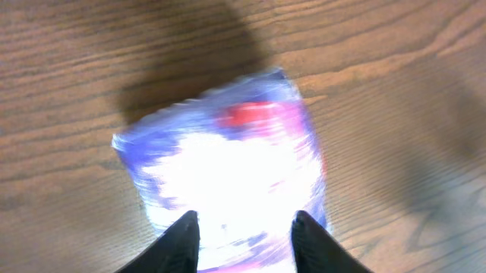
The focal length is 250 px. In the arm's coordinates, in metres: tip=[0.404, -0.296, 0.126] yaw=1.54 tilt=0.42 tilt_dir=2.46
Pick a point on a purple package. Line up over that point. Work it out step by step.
Purple package: at (220, 155)
Going straight down, the gripper lands at: (217, 179)
Error right in the image: about 0.002 m
Error up in the image: about 0.015 m
Image right, in the arm's axes = (cos(yaw), sin(yaw)) = (cos(1.54), sin(1.54)) = (0.031, 1.000)
Image up, in the arm's axes = (-sin(yaw), cos(yaw)) = (-1.000, 0.031)
Move = error right * image right + error up * image up = 0.002 * (0.031, 1.000) + 0.015 * (-1.000, 0.031) = (-0.015, 0.002) m
New position = tip + move = (0.404, -0.296) + (-0.015, 0.002) = (0.389, -0.294) m
Distance to move = sqrt((-0.015)^2 + 0.002^2) = 0.015 m
Lined up to begin with (within 0.02 m)? 0.015 < 0.02, so yes
